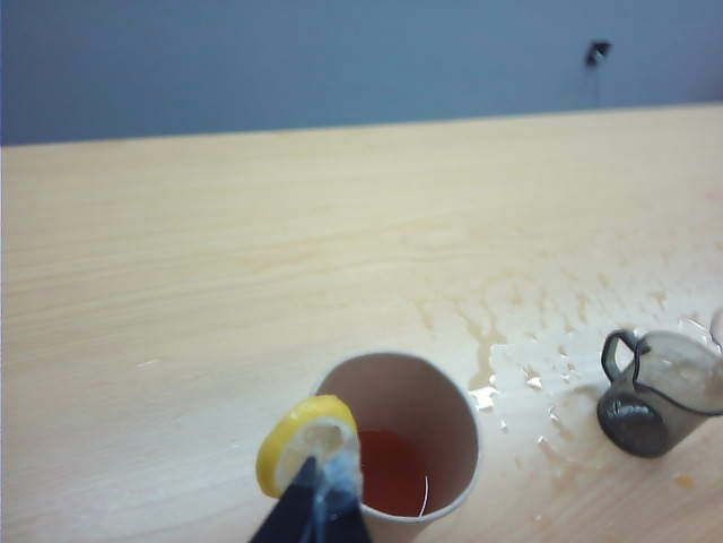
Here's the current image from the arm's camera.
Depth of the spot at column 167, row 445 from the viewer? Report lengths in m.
0.289 metres
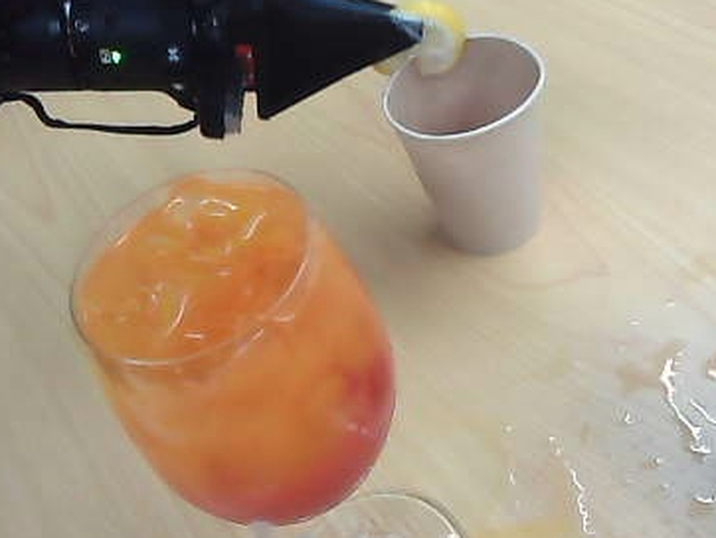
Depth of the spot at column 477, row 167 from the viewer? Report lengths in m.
0.410 metres
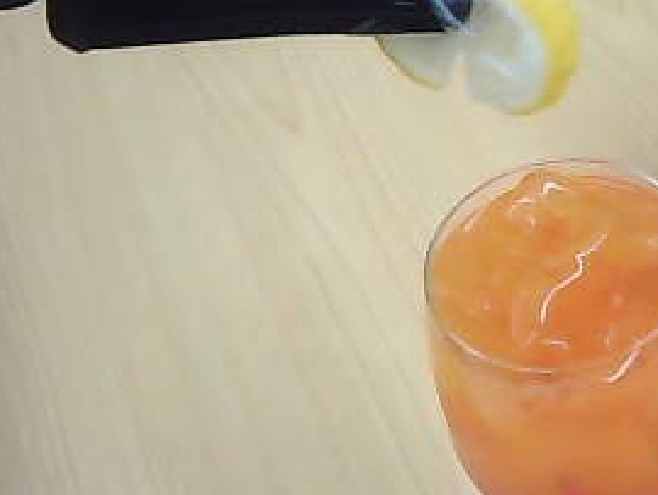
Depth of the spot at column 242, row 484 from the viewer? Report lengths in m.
0.483 metres
